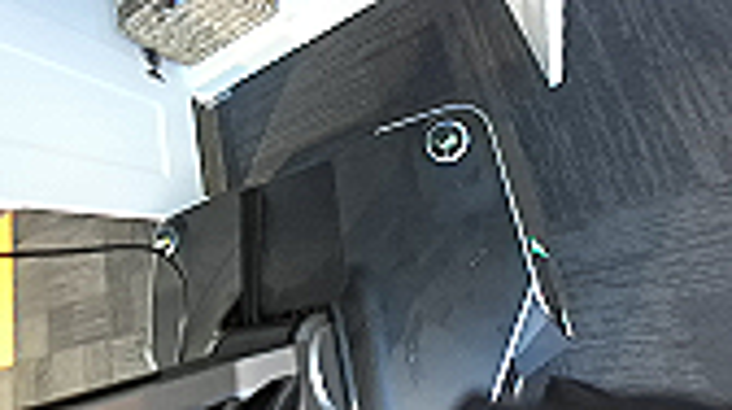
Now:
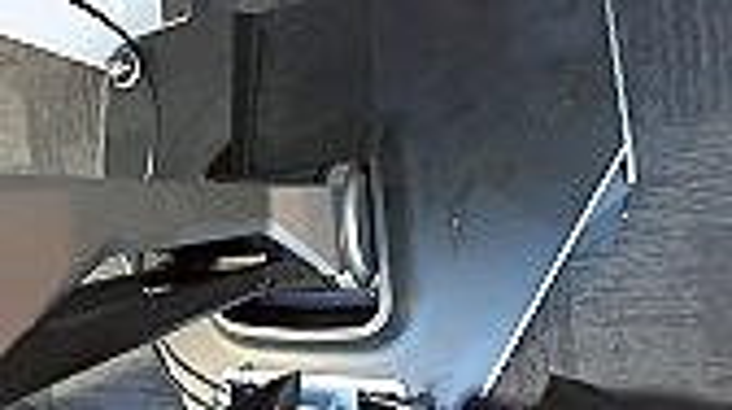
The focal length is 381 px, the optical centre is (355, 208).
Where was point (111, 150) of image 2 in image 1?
[158, 305]
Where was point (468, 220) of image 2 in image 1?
[421, 354]
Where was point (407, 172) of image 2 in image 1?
[369, 314]
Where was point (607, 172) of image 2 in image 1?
[522, 308]
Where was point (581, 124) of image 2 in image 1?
[497, 267]
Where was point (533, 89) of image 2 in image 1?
[457, 240]
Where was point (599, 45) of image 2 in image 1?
[499, 203]
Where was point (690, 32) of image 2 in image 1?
[622, 147]
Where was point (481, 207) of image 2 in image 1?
[430, 342]
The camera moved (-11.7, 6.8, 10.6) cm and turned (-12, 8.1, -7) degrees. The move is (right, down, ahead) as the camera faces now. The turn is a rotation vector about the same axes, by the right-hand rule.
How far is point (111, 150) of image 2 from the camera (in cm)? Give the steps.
In image 1: (158, 305)
Lens distortion: small
Without the rotation = (158, 305) rotated by (12, -8.1, 7) degrees = (84, 199)
Shift in y = 199 - 150 = 49 px
Pixels from centre = 199 - 208 = -9 px
Depth = (focal length · move down - pixels from centre · move ahead) / shift = (381 · 6.8 - (-9) · 10.6) / 49 = (2590.8 - (-95.4)) / 49 = 2686.2 / 49 = 54.8 cm
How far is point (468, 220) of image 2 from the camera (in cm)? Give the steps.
In image 1: (421, 354)
Lens distortion: small
Without the rotation = (421, 354) rotated by (12, -8.1, 7) degrees = (352, 270)
Shift in x = 352 - 468 = -116 px
Pixels from centre = 352 - 355 = -3 px
Depth = (focal length · move right - pixels from centre · move ahead) / shift = (381 · (-11.7) - (-3) · 10.6) / (-116) = (-4457.7 - (-31.8)) / (-116) = -4425.9 / (-116) = 38.2 cm
